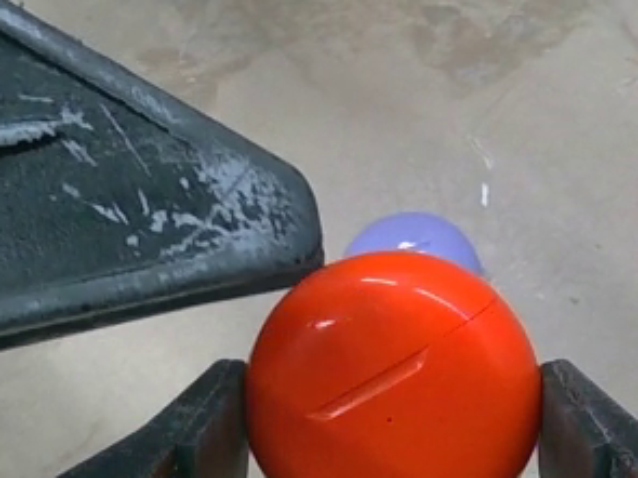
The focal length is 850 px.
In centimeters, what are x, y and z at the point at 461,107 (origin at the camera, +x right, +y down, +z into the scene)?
(5.7, -5.2, 33.7)

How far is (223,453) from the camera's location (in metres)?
0.122

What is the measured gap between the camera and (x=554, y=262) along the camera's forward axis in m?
0.300

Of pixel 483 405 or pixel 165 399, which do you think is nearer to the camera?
pixel 483 405

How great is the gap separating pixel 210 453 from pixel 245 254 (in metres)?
0.027

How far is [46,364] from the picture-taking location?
32.3cm

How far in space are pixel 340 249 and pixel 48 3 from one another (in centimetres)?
19.4

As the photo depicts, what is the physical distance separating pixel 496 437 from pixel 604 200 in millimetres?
199

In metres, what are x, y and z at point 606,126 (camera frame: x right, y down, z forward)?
(0.110, -0.043, 0.320)

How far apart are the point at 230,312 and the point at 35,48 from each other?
8.36 inches

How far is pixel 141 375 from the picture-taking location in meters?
0.313

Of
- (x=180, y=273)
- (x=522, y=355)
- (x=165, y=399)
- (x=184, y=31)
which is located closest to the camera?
(x=180, y=273)

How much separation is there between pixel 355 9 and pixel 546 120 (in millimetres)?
99

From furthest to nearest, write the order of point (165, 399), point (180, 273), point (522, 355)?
point (165, 399) → point (522, 355) → point (180, 273)

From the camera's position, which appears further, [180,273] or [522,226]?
[522,226]

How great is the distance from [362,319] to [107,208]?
4.2 centimetres

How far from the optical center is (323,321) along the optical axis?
0.431 feet

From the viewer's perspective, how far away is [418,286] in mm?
130

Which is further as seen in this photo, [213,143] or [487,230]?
[487,230]

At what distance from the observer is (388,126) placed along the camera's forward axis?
34.0 centimetres

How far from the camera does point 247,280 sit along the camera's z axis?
111 millimetres

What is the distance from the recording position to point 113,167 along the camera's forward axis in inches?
4.38

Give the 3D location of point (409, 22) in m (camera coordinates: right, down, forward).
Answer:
(0.039, -0.091, 0.362)
